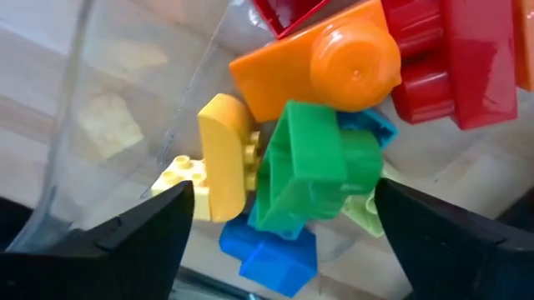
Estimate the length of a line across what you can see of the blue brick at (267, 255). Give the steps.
Actual size: about 6.0 cm
Opposite edges: (220, 244), (317, 267)
Size in pixels = sqrt((317 - 220)^2 + (267 - 244)^2) = 100 px
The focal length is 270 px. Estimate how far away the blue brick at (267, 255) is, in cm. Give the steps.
Distance = focal length * actual size / size in pixels = 270 * 6.0 / 100 = 16.2 cm
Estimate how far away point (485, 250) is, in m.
0.06
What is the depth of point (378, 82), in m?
0.08
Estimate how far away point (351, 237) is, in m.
0.19
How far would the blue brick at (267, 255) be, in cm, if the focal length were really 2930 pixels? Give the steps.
Distance = focal length * actual size / size in pixels = 2930 * 6.0 / 100 = 175.8 cm
